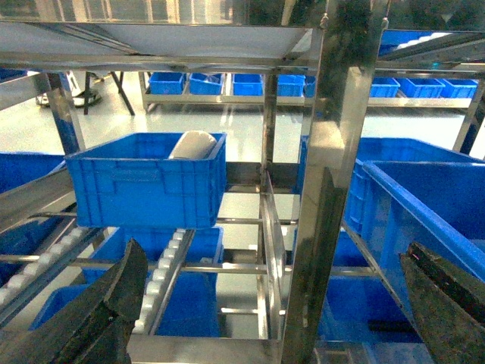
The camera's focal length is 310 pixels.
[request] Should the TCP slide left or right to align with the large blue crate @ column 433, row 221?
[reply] Right
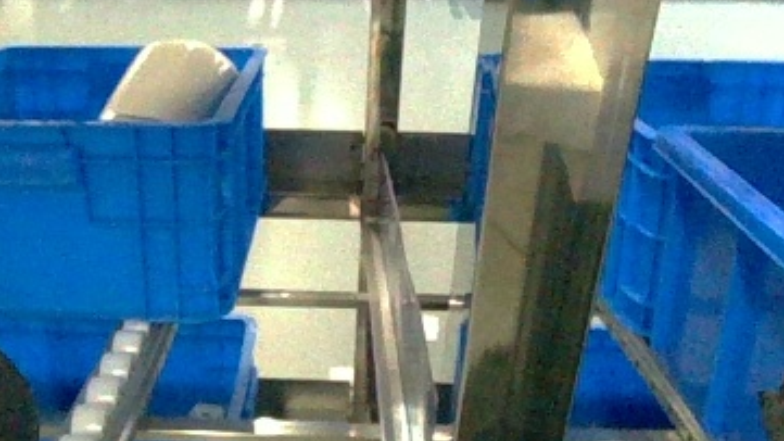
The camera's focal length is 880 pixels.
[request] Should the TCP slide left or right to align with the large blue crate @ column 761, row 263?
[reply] Right
